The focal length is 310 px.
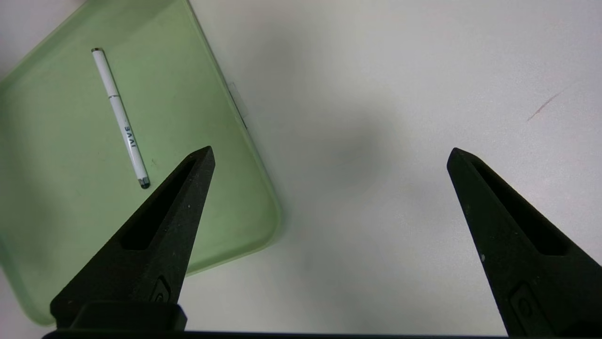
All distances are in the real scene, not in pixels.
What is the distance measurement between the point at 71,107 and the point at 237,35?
201 mm

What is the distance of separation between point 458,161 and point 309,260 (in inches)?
7.26

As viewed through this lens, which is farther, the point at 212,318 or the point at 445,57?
the point at 212,318

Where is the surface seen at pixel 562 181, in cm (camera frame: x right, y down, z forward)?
(17.3, 0.6, 20.2)

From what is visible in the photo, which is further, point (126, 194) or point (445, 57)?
point (126, 194)

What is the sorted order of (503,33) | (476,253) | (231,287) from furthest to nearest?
(231,287) → (476,253) → (503,33)

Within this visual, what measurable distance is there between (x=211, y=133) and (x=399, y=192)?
0.549 ft

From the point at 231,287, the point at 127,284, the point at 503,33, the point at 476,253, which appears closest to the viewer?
the point at 127,284

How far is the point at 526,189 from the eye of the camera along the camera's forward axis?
0.209m

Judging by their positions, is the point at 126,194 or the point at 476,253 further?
the point at 126,194

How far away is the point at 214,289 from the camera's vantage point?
0.300m

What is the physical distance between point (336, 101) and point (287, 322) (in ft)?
0.666

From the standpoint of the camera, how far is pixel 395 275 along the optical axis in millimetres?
245

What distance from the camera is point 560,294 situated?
6.0 cm

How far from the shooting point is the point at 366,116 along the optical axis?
23.3 cm

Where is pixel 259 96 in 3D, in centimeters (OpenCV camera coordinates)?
(-3.7, -6.2, 25.5)

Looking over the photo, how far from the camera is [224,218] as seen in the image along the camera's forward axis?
282 millimetres

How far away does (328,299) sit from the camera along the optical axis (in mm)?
266

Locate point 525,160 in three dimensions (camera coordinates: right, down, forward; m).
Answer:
(0.151, -0.007, 0.207)

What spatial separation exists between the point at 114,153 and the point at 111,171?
20mm

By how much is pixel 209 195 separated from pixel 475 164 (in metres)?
0.234

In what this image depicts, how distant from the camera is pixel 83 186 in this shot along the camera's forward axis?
1.073 ft

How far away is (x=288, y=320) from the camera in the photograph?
0.281 metres
